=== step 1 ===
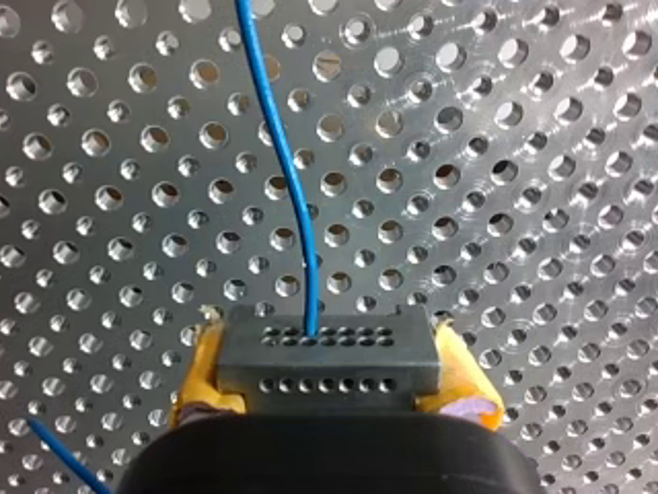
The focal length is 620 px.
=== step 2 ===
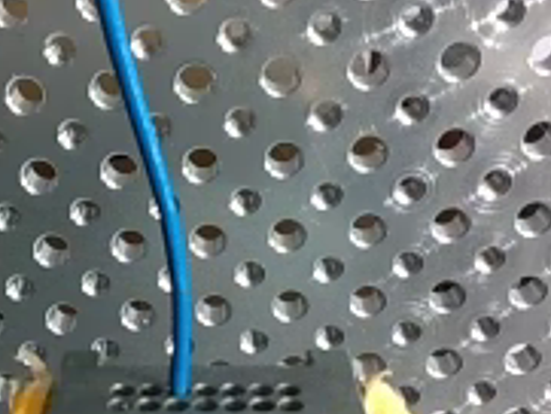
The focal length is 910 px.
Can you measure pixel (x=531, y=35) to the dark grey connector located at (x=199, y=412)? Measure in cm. 13.7
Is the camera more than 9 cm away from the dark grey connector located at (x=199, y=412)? Yes.
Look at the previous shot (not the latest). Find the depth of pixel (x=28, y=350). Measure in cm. 24.5
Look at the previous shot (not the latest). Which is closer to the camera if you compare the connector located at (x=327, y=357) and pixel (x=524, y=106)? connector located at (x=327, y=357)
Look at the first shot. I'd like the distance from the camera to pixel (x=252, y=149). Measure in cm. 21.4
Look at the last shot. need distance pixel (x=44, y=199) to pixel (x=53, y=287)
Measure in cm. 2.4
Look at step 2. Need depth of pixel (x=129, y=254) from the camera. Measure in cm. 23.1
